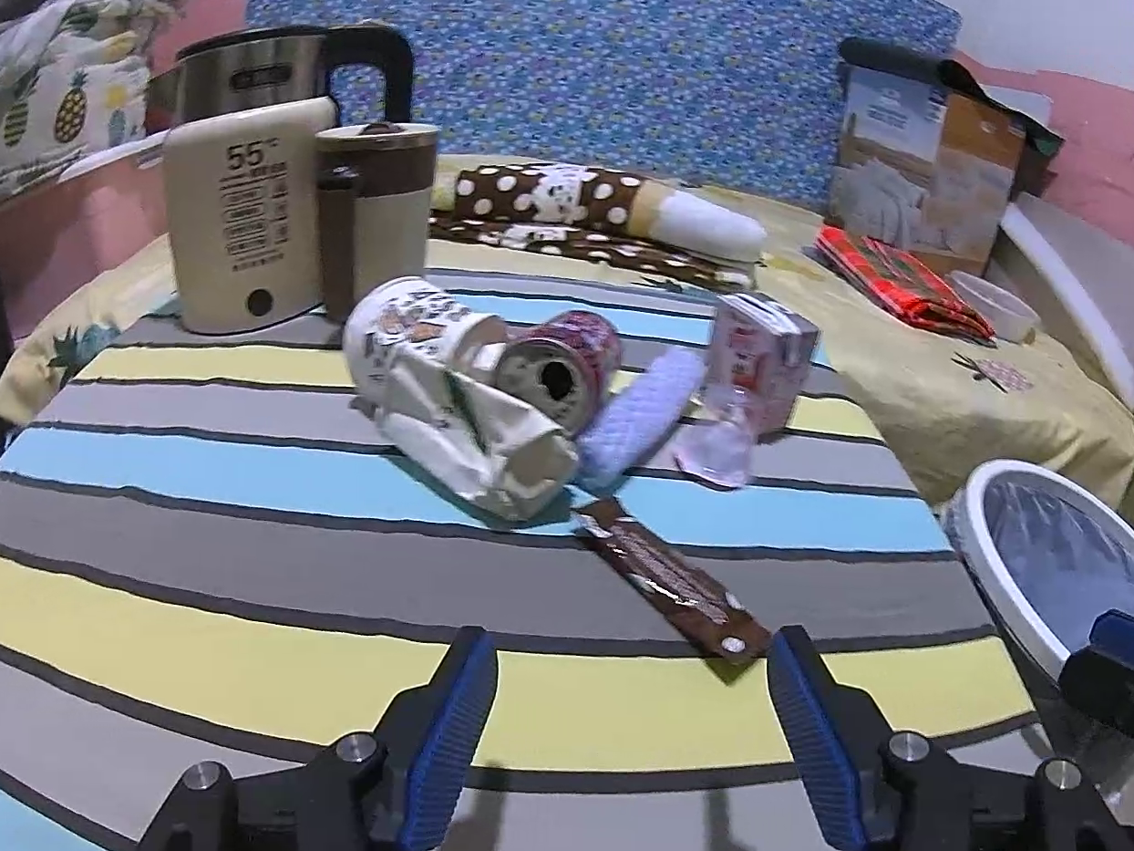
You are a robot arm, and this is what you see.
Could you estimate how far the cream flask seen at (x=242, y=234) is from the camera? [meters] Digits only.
0.278
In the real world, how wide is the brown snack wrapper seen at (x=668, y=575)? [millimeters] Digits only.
22
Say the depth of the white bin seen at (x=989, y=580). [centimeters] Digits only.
26.2
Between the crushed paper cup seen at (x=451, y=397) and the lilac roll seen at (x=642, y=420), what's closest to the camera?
crushed paper cup
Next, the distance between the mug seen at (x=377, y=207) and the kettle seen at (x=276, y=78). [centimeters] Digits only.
13.4
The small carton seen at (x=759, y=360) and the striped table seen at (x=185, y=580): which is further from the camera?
small carton
